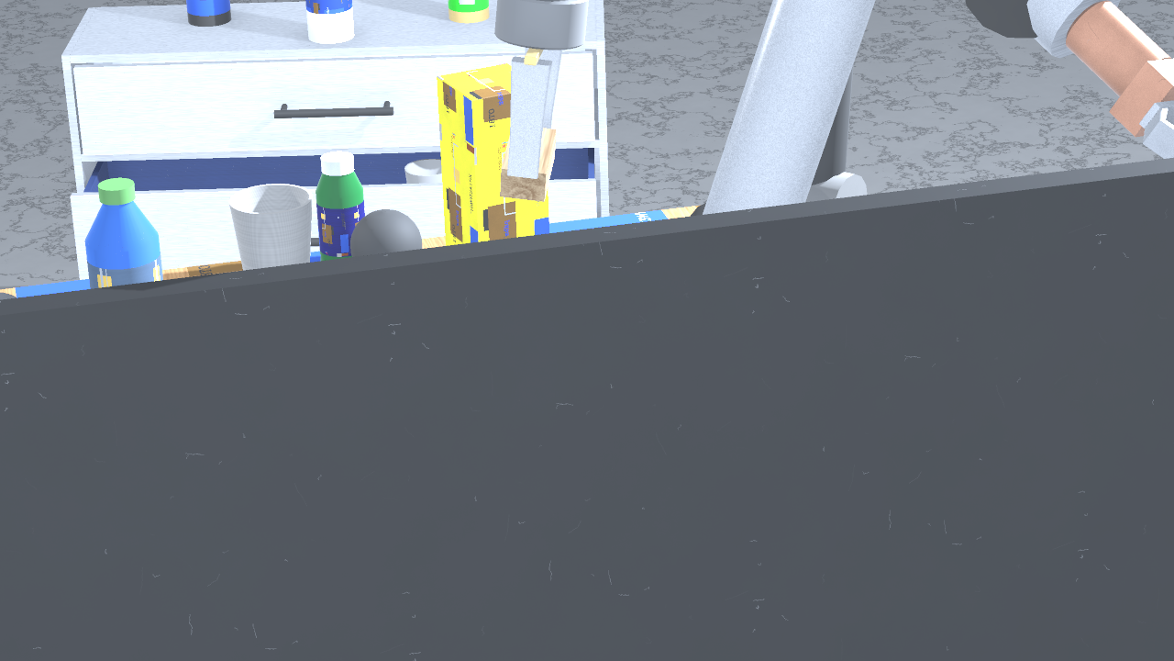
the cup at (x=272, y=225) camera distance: 2.3 m
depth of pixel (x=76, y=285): 2.4 m
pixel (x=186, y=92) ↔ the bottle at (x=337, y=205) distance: 1.1 m
